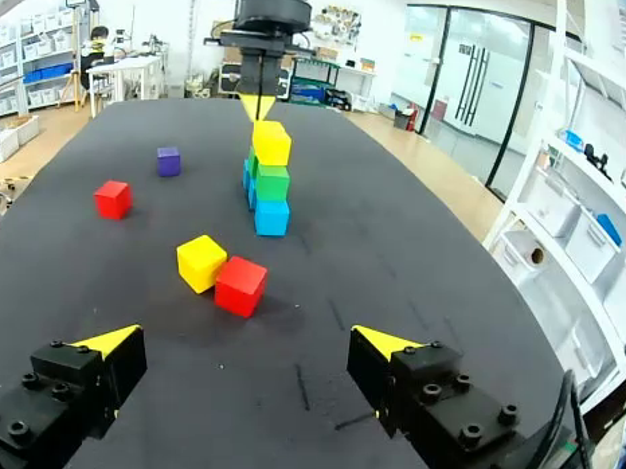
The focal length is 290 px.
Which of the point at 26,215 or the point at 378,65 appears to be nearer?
the point at 26,215

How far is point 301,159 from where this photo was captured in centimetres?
47.0

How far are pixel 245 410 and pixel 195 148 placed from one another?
40.3 cm

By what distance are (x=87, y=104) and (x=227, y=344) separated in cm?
452.4

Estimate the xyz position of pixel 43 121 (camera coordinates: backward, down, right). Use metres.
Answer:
(-2.226, -1.534, -3.430)

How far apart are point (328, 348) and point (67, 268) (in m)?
0.240

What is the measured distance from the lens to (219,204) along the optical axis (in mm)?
315

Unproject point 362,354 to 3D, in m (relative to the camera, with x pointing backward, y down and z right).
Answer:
(-0.097, 0.043, 0.019)

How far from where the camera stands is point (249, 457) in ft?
0.418

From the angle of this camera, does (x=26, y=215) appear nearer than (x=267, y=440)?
No

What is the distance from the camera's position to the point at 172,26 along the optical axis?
286.0 cm

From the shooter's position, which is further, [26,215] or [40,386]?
[26,215]

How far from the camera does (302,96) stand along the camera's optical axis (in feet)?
12.994

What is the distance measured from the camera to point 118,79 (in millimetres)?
1821

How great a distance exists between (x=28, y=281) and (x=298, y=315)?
0.251 meters

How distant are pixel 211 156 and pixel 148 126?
0.201m

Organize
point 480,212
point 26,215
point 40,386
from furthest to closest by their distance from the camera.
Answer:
1. point 480,212
2. point 26,215
3. point 40,386

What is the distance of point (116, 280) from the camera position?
196mm

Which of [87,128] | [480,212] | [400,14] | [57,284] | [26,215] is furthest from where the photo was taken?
[400,14]

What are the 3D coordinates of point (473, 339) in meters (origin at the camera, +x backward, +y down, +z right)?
(-0.243, 0.104, 0.169)

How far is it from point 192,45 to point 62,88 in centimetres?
217.8

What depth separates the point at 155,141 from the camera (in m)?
0.421

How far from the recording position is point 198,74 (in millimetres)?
3439
